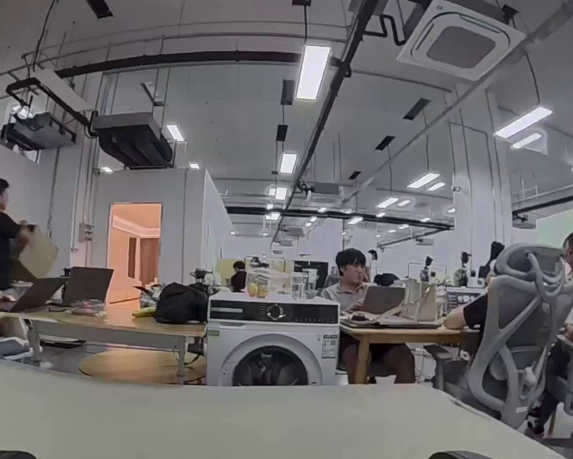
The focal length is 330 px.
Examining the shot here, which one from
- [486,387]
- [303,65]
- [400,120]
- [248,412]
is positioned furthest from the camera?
[400,120]

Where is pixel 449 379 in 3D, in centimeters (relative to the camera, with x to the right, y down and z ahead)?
(84.1, 69.2, 143.3)

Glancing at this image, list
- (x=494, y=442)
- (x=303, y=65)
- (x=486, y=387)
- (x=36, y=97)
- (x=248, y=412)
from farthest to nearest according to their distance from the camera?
(x=36, y=97), (x=303, y=65), (x=486, y=387), (x=248, y=412), (x=494, y=442)

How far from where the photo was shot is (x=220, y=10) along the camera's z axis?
184.60 inches

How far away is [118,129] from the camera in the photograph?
492.6cm

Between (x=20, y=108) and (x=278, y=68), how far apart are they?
194.58 inches

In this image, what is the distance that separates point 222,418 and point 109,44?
6210 millimetres

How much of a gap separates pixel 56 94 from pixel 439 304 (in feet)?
16.187

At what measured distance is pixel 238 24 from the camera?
193.02 inches

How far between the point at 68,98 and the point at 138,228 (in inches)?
127.73

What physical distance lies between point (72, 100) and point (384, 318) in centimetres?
485.1

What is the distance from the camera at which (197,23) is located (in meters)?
4.846

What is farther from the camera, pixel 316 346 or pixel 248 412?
pixel 316 346

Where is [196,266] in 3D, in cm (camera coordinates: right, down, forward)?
(-174.7, 70.0, 625.8)

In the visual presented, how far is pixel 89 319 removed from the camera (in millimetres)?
1169

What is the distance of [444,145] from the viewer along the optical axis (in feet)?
24.168

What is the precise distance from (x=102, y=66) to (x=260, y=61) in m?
2.085

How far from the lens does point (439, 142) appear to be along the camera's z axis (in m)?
7.365

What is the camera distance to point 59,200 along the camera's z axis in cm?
538.7

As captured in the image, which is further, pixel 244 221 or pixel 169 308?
pixel 244 221

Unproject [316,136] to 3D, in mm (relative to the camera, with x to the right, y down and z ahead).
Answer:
(609, -1803, 6381)

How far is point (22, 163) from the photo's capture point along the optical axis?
470.7 cm

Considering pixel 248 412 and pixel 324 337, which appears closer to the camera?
pixel 248 412
